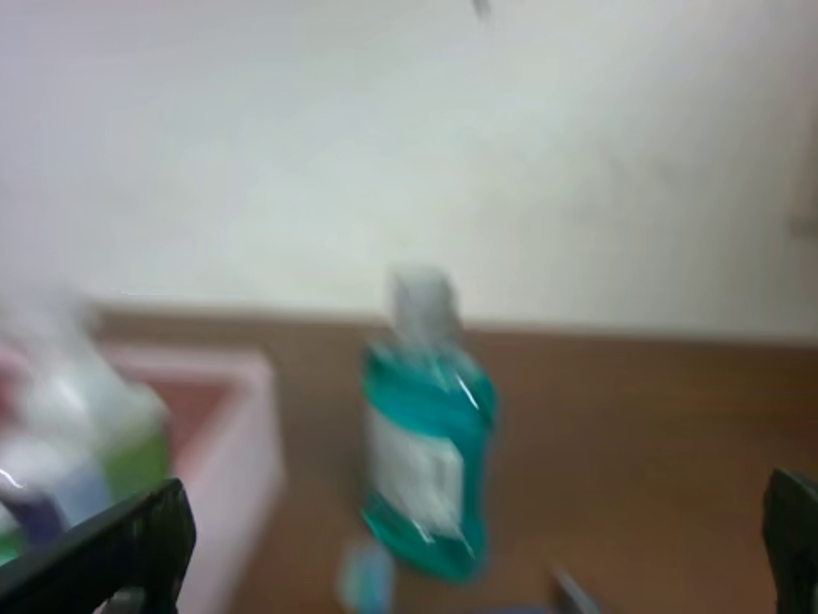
teleop check: sideways distance from claw to the bottle at (426, 384)? I need it in inches.
left 0.6

Let me know the depth of the bottle at (426, 384). I need it in inches.
10.5

